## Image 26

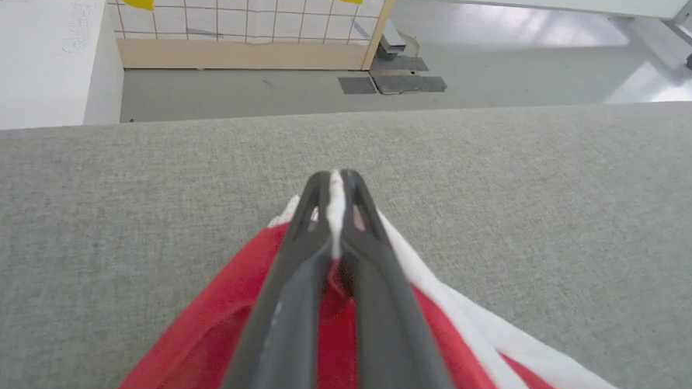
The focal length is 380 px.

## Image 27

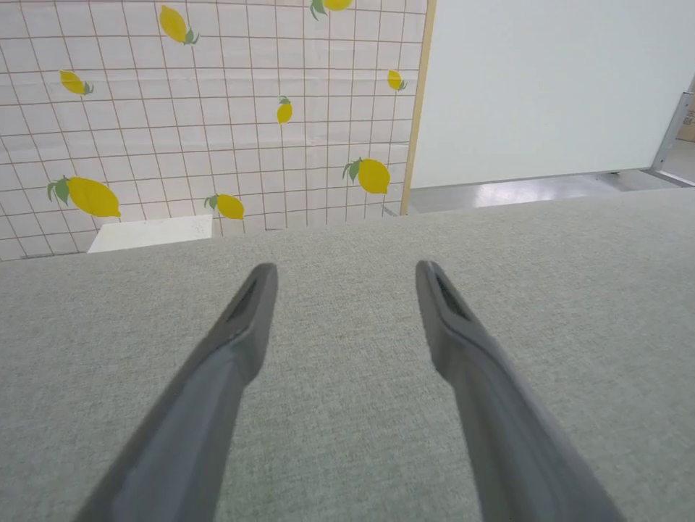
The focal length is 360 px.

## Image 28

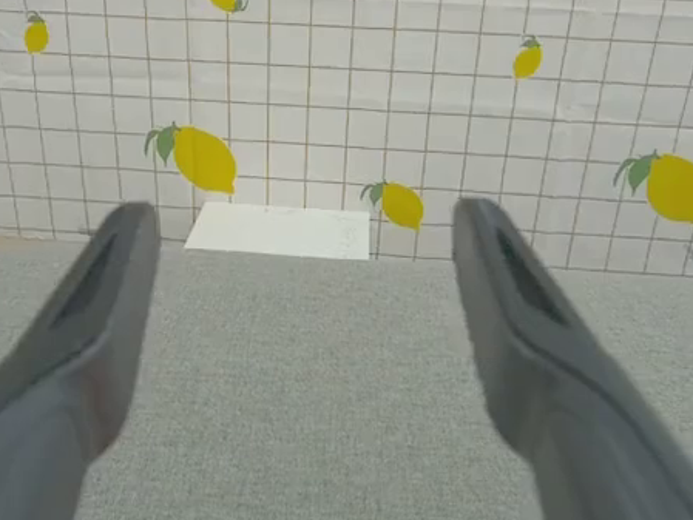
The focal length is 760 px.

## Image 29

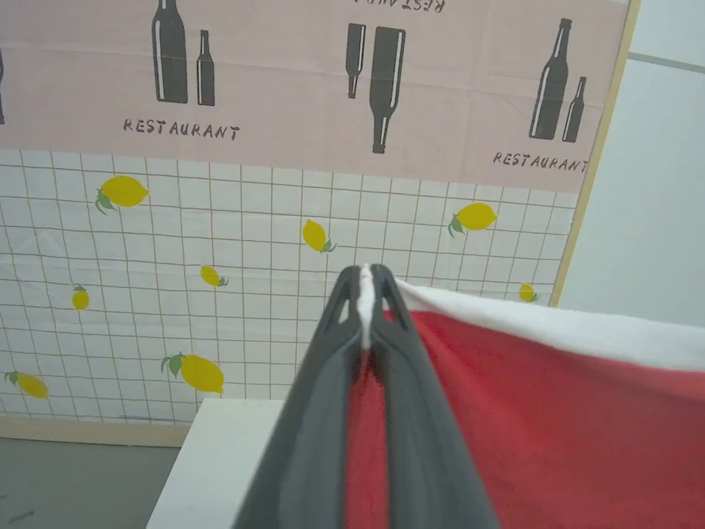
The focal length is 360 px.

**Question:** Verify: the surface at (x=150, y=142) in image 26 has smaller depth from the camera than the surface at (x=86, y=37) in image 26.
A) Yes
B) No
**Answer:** A)

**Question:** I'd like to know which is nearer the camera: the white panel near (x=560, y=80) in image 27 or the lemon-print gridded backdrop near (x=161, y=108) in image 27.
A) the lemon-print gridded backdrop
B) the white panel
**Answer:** A)

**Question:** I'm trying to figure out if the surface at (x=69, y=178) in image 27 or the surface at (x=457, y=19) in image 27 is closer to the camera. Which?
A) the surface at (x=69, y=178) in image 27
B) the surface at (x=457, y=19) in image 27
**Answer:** A)

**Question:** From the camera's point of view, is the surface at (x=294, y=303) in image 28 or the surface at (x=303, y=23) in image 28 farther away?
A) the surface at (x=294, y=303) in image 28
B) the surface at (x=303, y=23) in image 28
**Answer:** B)

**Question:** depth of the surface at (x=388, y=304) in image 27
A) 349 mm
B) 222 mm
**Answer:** B)

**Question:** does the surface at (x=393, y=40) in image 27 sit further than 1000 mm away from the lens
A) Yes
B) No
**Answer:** B)

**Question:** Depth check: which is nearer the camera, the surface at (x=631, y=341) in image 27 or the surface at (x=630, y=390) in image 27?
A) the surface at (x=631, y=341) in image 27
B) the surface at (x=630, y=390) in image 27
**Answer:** B)

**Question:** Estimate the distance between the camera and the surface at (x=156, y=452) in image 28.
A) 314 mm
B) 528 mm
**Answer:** A)

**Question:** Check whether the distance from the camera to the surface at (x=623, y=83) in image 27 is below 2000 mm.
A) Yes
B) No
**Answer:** A)

